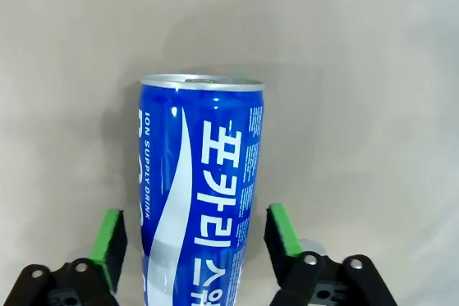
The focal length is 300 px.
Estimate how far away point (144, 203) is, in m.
0.117
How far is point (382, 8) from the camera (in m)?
0.136
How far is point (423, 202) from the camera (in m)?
0.170
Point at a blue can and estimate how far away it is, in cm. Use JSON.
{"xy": [200, 121], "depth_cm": 9.8}
